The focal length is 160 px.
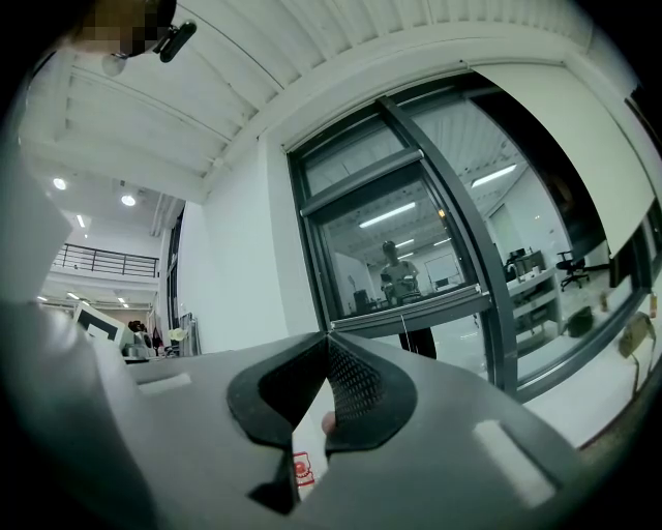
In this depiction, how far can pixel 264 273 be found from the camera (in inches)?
28.39

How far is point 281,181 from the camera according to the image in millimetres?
954

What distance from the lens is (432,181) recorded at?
24.49 inches

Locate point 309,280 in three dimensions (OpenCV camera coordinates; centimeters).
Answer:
(-11.6, 10.8, 86.5)

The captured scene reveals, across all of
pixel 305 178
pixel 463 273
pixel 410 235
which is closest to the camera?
pixel 463 273

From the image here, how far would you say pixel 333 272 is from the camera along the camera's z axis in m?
0.934

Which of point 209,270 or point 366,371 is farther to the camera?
point 209,270

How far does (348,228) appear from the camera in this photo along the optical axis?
3.028 ft

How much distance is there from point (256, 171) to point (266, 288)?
80.8cm

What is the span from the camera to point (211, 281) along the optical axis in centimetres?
107.6

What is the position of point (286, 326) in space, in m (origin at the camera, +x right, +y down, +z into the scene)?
(-0.186, 0.276, 0.612)

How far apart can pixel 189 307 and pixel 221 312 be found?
95.5 centimetres

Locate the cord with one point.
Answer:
(404, 333)

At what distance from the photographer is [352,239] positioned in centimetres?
90.3

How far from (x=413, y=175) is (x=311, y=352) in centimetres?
94.2

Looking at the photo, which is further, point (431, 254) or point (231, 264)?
point (231, 264)

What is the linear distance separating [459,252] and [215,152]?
6.868 ft

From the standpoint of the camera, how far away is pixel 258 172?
912 millimetres
